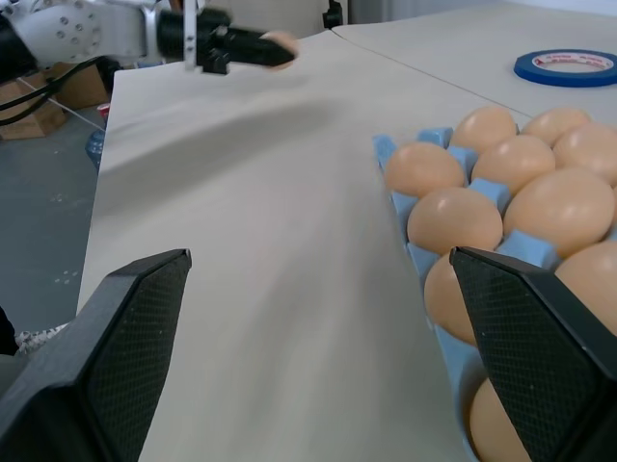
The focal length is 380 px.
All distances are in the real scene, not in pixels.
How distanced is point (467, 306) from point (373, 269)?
0.12m

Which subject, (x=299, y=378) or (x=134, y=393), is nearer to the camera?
(x=134, y=393)

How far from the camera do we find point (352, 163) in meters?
0.32

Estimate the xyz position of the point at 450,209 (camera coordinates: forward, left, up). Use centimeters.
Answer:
(19.4, -7.6, 1.1)

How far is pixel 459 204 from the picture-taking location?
194 millimetres

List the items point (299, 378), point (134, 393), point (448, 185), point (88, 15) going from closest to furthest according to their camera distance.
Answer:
point (134, 393) < point (299, 378) < point (448, 185) < point (88, 15)

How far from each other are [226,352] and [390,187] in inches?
5.45

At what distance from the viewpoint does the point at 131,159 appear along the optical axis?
383 mm

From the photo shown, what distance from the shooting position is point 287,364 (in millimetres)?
179

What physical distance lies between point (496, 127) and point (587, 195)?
0.09 m

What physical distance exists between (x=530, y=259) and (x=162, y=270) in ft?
0.54

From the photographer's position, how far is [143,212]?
0.992 ft

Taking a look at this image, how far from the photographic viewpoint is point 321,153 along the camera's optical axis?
34.6cm

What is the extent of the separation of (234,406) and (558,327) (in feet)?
0.45

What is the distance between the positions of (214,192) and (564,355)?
282 millimetres

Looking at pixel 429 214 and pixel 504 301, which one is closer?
pixel 504 301

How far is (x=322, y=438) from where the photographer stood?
0.491 feet

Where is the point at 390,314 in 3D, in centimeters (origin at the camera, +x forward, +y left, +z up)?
(19.5, -4.5, -4.3)

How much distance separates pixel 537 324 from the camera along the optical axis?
6.8cm

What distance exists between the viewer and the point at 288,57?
402mm

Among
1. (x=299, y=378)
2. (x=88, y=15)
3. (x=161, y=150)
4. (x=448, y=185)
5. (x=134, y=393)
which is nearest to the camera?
(x=134, y=393)

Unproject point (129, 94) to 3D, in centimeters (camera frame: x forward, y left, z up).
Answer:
(57.4, 26.1, 20.7)

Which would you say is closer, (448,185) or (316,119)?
(448,185)
